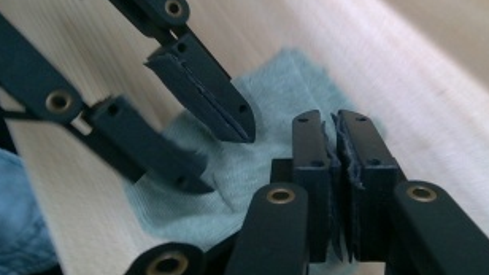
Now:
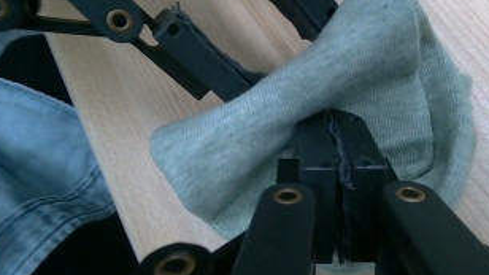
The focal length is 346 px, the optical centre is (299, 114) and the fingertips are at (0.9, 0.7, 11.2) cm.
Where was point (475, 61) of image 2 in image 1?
[393, 106]
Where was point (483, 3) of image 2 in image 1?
[399, 56]
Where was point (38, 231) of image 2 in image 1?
out of view
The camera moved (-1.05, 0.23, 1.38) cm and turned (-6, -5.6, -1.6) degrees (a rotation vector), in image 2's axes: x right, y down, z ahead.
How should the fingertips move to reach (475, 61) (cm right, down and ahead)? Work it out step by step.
Same point in image 1: (393, 106)
Lens distortion: small
Corrected for the turn = (393, 106) rotated by (6, 5.6, 1.6) degrees = (432, 72)
Disparity in x = 432 - 475 = -43 px
Pixels from centre = 432 - 299 = 133 px
Depth = (focal length × move right - pixels from centre × move ahead) / disparity = (346 × (-1.05) - 133 × 1.38) / (-43) = (-363.3 - 183.54) / (-43) = -546.84 / (-43) = 12.7 cm
Right of the camera = (x - centre x) × depth / focal length = (475 - 299) × 12.7 / 346 = 6.5 cm
Down from the camera = (y - centre y) × depth / focal length = (61 - 114) × 12.7 / 346 = -1.9 cm
Offset = (right, down, depth) - fingertips = (6.5, -1.9, 12.7) - (0.9, 0.7, 11.2) = (5.6, -2.6, 1.5) cm
Between the fingers? no
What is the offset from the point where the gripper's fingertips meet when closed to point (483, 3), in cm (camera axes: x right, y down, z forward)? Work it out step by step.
Same point in image 1: (399, 56)
Lens distortion: small
Corrected for the turn = (399, 56) rotated by (6, 5.6, 1.6) degrees = (442, 19)
Disparity in x = 442 - 483 = -41 px
Pixels from centre = 442 - 299 = 143 px
Depth = (focal length × move right - pixels from centre × move ahead) / disparity = (346 × (-1.05) - 143 × 1.38) / (-41) = (-363.3 - 197.34) / (-41) = -560.64 / (-41) = 13.7 cm
Right of the camera = (x - centre x) × depth / focal length = (483 - 299) × 13.7 / 346 = 7.3 cm
Down from the camera = (y - centre y) × depth / focal length = (3 - 114) × 13.7 / 346 = -4.4 cm
Offset = (right, down, depth) - fingertips = (7.3, -4.4, 13.7) - (0.9, 0.7, 11.2) = (6.4, -5.1, 2.5) cm
Between the fingers? no
